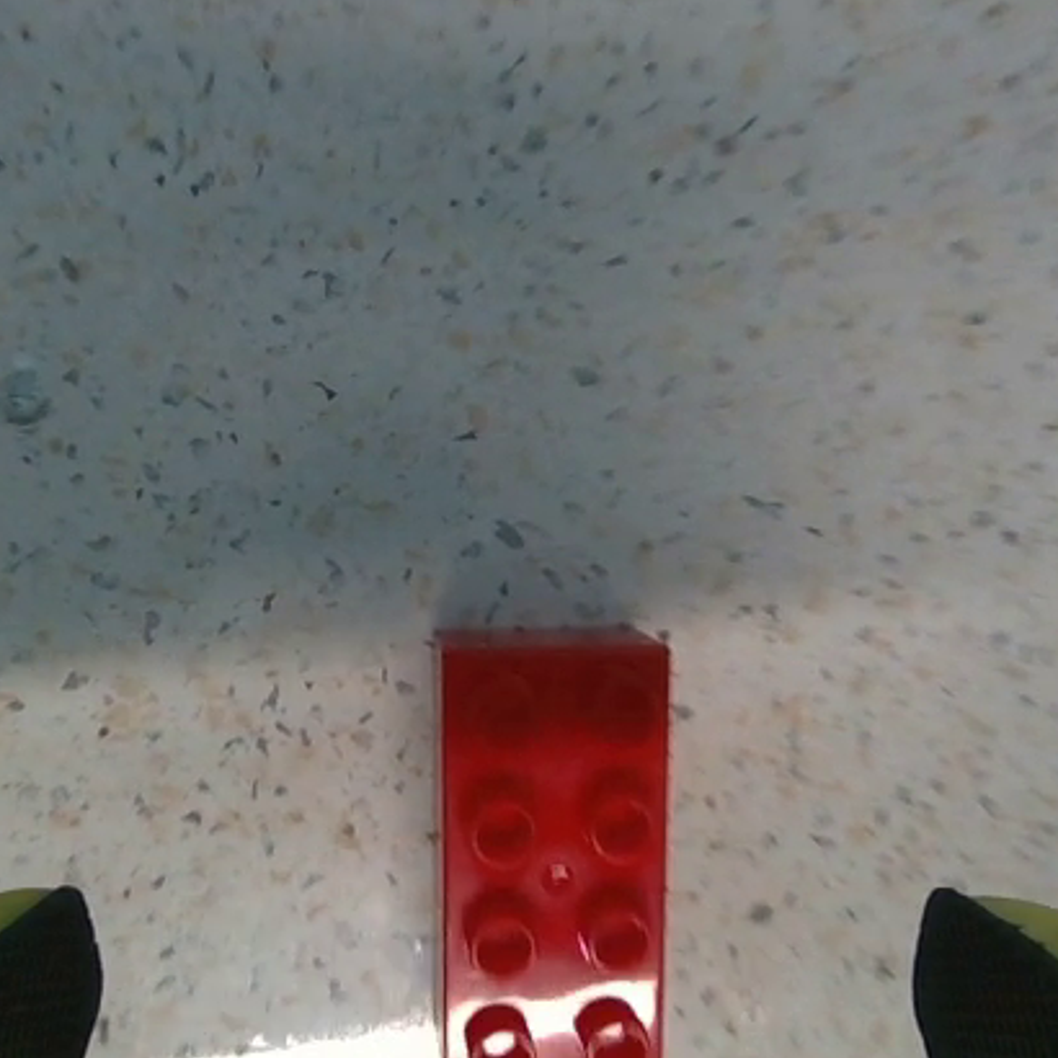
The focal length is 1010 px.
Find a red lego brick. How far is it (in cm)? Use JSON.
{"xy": [553, 718], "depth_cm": 13.5}
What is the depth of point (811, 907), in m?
0.163
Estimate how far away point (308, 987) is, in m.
0.154
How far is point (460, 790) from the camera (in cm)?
13.4
